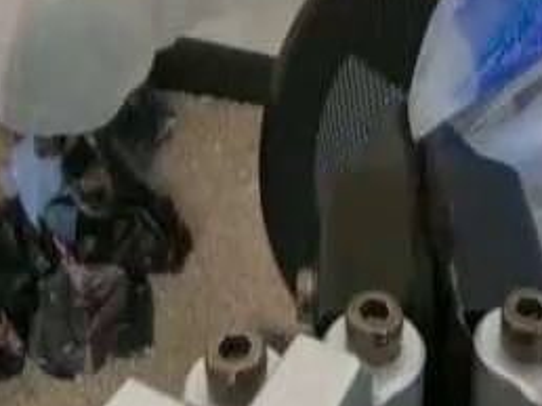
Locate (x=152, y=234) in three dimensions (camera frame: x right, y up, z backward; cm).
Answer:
(-8.5, -1.7, -52.0)

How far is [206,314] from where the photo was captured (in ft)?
1.740

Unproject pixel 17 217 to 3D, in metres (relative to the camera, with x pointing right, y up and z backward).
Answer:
(-0.165, -0.006, -0.474)

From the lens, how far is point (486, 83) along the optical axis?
120mm

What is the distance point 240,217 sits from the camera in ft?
1.886

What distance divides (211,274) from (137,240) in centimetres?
6.3

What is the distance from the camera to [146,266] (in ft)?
1.679

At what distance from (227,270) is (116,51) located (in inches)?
12.83

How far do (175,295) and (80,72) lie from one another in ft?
1.000

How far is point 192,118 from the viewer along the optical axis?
0.577 meters

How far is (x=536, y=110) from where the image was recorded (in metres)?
0.120

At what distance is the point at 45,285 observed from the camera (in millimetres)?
466

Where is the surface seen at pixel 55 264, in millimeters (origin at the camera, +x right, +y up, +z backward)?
(-141, -29, -476)

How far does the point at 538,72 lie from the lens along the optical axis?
0.119 metres

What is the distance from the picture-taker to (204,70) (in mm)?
569
